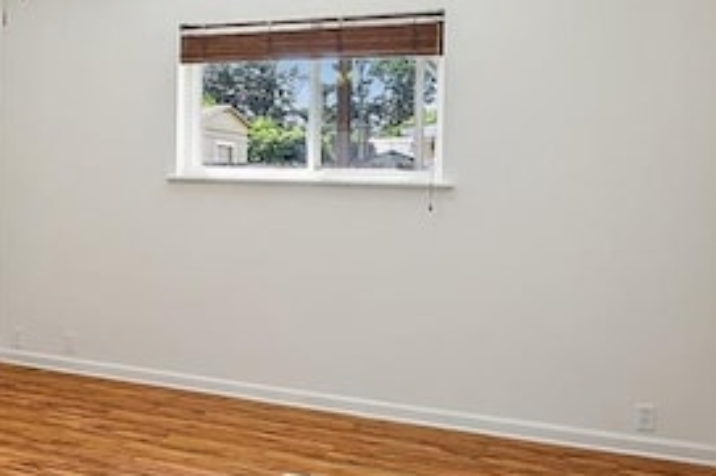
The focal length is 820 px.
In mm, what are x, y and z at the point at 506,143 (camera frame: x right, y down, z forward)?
(715, -483, 4306)

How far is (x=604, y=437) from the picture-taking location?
4.30 metres

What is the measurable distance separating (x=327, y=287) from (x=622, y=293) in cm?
144

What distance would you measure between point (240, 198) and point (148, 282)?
0.79 m

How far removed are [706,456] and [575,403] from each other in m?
0.57

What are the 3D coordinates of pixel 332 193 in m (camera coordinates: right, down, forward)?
(-0.15, -0.25, 4.54)

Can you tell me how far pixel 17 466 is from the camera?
3459 millimetres

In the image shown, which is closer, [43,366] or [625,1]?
[625,1]

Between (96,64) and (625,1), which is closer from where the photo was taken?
(625,1)

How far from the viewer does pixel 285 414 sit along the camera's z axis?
14.9 feet

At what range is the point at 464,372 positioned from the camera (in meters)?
4.43

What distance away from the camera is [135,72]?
4796 millimetres

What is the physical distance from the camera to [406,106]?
452 centimetres

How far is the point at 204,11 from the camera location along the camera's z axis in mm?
4674

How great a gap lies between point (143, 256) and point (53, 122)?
3.46ft

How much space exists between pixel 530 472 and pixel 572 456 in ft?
1.17

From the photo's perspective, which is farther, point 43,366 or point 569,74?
point 43,366

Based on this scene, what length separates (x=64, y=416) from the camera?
4174 mm

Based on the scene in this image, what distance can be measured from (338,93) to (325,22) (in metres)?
0.40

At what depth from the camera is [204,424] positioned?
13.9 ft

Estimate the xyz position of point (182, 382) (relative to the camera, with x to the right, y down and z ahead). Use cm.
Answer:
(-105, 86, 485)
